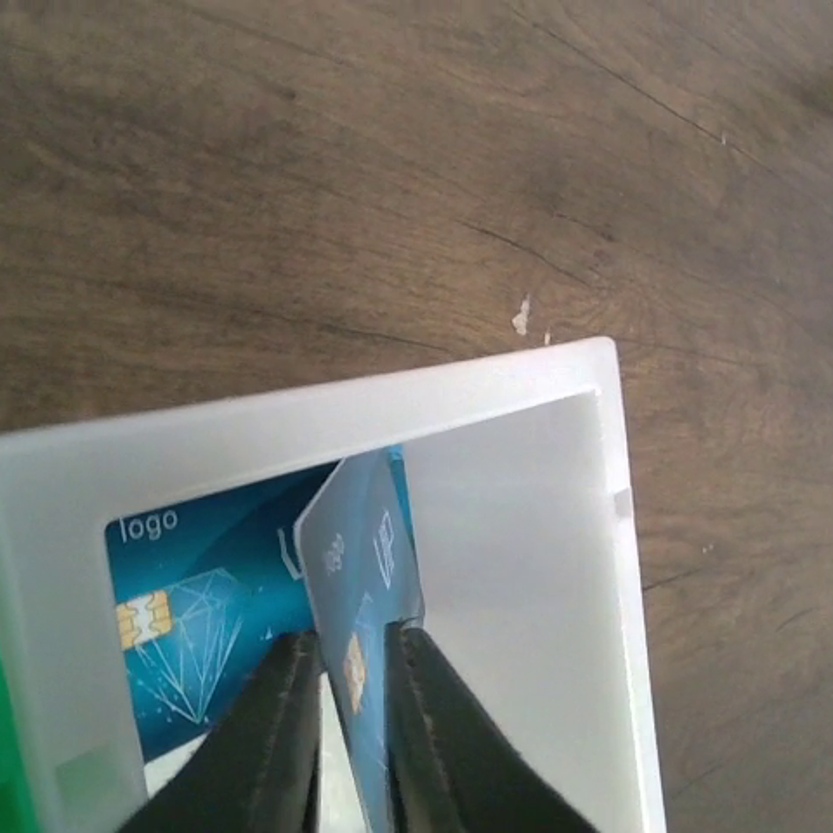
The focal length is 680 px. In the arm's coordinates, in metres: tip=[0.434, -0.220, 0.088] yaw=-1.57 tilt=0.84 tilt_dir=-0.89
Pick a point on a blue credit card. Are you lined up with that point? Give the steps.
Blue credit card: at (205, 571)
Spot straight below the gripper: (186, 612)
Offset right in the picture ≈ 0.004 m
Offset up in the picture ≈ 0.007 m
Picture right, in the arm's axes = (cos(yaw), sin(yaw)) = (cos(-1.57), sin(-1.57)) = (0.001, -1.000)
Picture up, in the arm's axes = (-sin(yaw), cos(yaw)) = (1.000, 0.001)
Move = offset right * picture right + offset up * picture up = 0.004 * (0.001, -1.000) + 0.007 * (1.000, 0.001) = (0.007, -0.004) m
Target = tip + move = (0.434, -0.220) + (0.007, -0.004) = (0.441, -0.224) m
Distance to move = sqrt(0.007^2 + (-0.004)^2) = 0.008 m
Lined up (within 0.02 m)? 0.008 < 0.02, so yes
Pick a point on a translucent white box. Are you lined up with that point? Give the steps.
Translucent white box: at (512, 438)
Spot straight below the gripper: (186, 612)
Offset right in the picture ≈ 0.059 m
Offset up in the picture ≈ 0.034 m
Picture right, in the arm's axes = (cos(yaw), sin(yaw)) = (cos(-1.57), sin(-1.57)) = (0.001, -1.000)
Picture up, in the arm's axes = (-sin(yaw), cos(yaw)) = (1.000, 0.001)
Move = offset right * picture right + offset up * picture up = 0.059 * (0.001, -1.000) + 0.034 * (1.000, 0.001) = (0.034, -0.059) m
Target = tip + move = (0.434, -0.220) + (0.034, -0.059) = (0.468, -0.279) m
Distance to move = sqrt(0.034^2 + (-0.059)^2) = 0.068 m
Lined up (within 0.02 m)? 0.068 >= 0.02, so no
